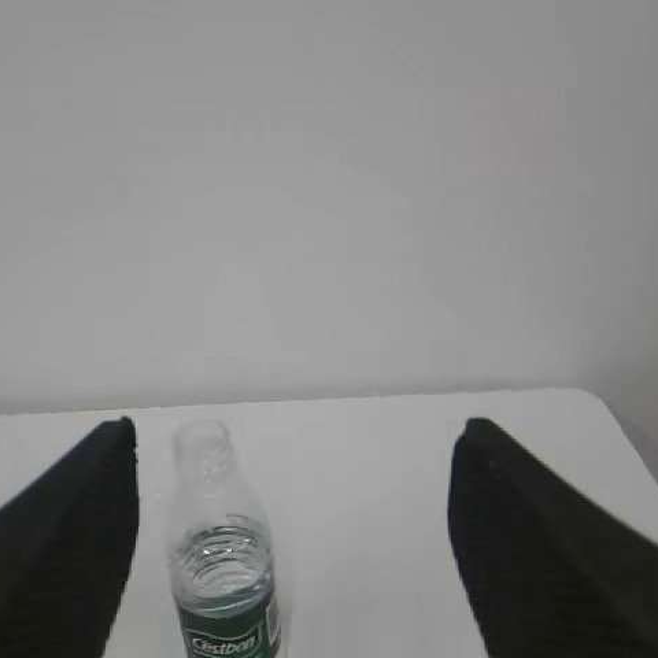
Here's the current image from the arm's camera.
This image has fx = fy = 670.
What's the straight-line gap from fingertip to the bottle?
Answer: Approx. 25.4 cm
